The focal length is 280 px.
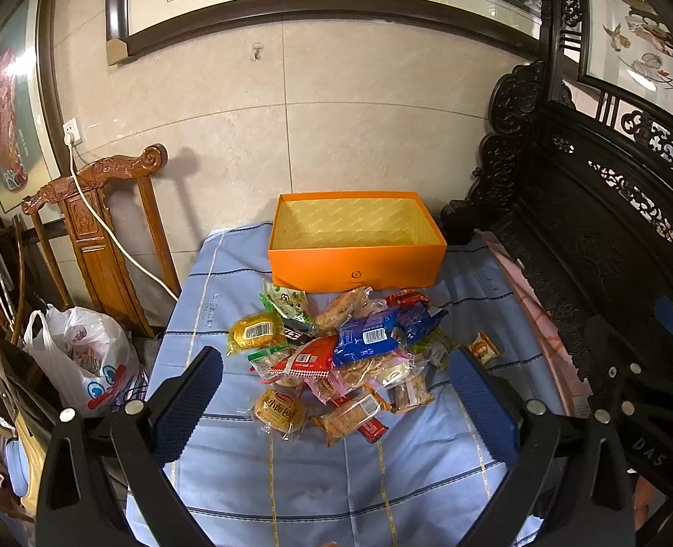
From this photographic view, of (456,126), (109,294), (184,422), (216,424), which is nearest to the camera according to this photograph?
(184,422)

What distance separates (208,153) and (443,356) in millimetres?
665

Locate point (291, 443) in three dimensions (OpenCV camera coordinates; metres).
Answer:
(-0.065, 0.245, 0.345)

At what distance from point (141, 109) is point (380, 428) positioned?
0.833 metres

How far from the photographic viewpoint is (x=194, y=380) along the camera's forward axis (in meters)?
0.082

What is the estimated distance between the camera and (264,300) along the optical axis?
480 mm

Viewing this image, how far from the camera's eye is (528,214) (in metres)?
0.550

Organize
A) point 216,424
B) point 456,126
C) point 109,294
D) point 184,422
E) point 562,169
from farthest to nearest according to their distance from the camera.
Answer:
point 109,294 → point 456,126 → point 562,169 → point 216,424 → point 184,422

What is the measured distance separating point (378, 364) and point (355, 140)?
1.576ft

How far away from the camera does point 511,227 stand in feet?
1.948

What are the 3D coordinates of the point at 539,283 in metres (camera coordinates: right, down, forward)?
(0.439, 0.021, 0.483)

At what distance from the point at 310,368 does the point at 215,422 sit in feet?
0.612

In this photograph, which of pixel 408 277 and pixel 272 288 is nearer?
pixel 272 288

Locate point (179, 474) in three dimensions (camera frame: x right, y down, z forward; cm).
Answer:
(-23.6, 30.2, 28.4)

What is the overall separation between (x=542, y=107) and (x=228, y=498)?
93.2 cm

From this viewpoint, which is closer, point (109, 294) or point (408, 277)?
point (408, 277)

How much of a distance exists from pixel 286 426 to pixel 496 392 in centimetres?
34.3

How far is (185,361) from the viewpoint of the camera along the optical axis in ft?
1.412

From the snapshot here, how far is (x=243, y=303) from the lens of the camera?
0.533 meters

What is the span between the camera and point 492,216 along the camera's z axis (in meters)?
0.631

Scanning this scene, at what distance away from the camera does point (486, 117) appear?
0.528 metres

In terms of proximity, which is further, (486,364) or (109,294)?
(109,294)

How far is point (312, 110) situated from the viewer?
52.9 cm
